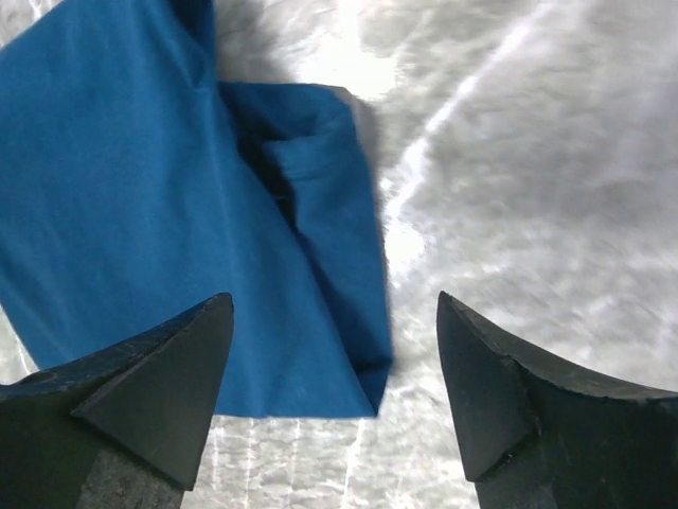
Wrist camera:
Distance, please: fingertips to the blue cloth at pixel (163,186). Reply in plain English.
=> Close to 96 mm.
